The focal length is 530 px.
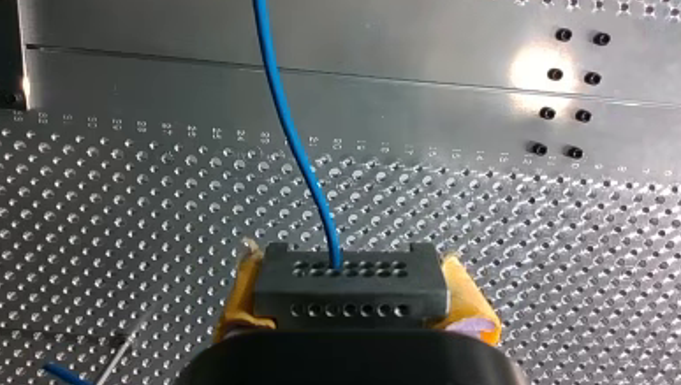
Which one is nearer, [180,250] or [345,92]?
[345,92]

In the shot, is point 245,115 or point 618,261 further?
point 618,261

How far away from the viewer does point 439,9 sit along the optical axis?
1.341ft

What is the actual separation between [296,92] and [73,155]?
7.59 inches

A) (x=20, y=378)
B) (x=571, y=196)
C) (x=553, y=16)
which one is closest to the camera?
(x=553, y=16)

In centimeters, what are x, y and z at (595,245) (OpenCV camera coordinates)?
(22.4, 4.7, 46.6)

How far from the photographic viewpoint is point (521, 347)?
49.7cm

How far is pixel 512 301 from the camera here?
48.2cm

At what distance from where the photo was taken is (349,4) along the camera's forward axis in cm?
40.7

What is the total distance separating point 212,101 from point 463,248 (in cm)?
24.9

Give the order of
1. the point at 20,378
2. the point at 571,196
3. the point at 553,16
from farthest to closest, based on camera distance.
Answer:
the point at 20,378, the point at 571,196, the point at 553,16

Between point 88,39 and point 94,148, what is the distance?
0.09 metres

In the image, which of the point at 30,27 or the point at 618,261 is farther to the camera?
the point at 618,261

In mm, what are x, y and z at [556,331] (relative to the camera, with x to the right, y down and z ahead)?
(201, 129, 491)

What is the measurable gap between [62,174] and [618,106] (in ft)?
1.51

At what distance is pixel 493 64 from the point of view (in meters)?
0.42

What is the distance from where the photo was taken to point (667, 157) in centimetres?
44.3

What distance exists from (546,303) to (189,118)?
354 millimetres

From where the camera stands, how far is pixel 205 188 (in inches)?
17.70

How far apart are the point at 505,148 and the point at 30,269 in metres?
0.42

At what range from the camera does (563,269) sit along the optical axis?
476 millimetres

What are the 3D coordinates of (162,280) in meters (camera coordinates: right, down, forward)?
(-0.159, 0.079, 0.474)

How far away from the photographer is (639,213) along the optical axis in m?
0.46
